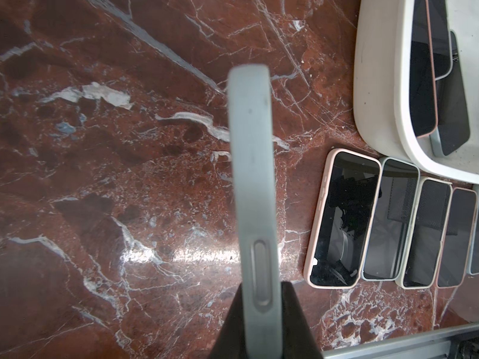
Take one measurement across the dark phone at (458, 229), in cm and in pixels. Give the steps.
Actual span ≈ 14.7 cm
Opposite edges: (448, 286), (466, 190)
Span in pixels = √((466 − 448)² + (286 − 190)²) = 98 px
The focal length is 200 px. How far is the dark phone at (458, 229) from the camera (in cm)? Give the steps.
Distance = focal length × actual span / span in pixels = 200 × 14.7 / 98 = 30.0 cm
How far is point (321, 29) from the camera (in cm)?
21.1
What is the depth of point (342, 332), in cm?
26.4
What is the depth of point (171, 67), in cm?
16.8
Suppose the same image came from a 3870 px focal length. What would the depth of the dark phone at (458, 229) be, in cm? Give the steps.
Distance = focal length × actual span / span in pixels = 3870 × 14.7 / 98 = 580.5 cm
